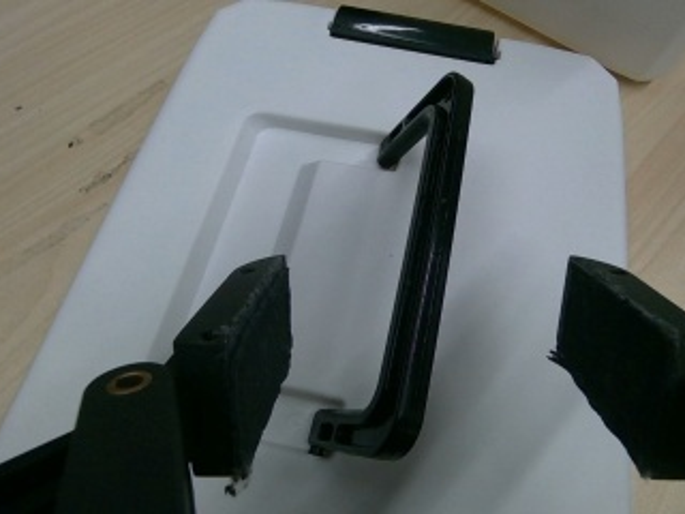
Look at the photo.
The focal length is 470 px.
### How much distance separates the camera from pixel (300,472)? [millimeters] Just the number.
131

### Looking at this photo, what's the depth of pixel (135,110)? [millimeters] Just the number.
217

### Say whether pixel (585,210) is located less than 110 mm from the camera that shot this. (yes/no)
no

### When you look at this picture and think about how far things are from the camera, which would you say is nearer, pixel (358,270) or pixel (632,46)?
pixel (358,270)

### Guess how far pixel (266,189) is from the lens. [millimeters] Just the number.
171

### Straight-line distance, pixel (632,46) to pixel (585,210)? [millimeters] Just the number.
94

### Between pixel (576,348) and pixel (358,270), how far is it? [millimeters] Just the number.
75

### Compute the depth of pixel (576,348) in camera coordinates. [millimeters] Just the number.
91

